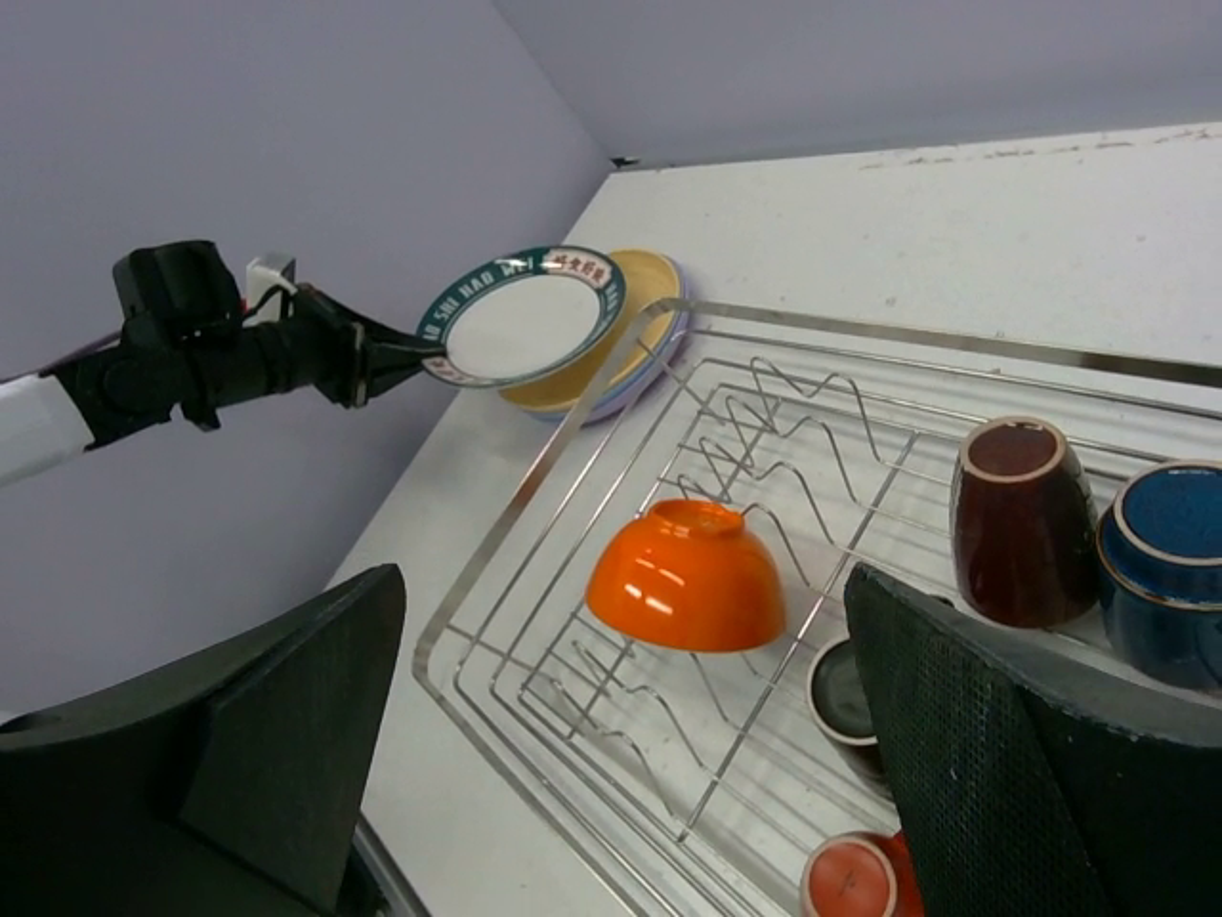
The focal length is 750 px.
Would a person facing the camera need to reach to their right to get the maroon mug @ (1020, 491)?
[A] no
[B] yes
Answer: A
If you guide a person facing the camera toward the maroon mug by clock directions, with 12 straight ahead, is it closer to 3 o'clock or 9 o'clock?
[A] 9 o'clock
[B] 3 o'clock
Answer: A
